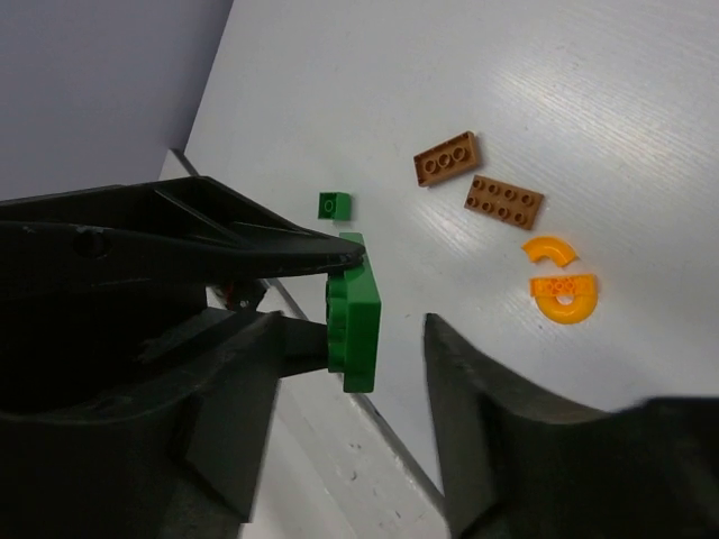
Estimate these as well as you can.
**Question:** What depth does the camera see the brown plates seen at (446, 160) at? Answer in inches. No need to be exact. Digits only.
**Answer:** 17

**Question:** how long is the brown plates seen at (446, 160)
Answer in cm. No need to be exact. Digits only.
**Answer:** 7

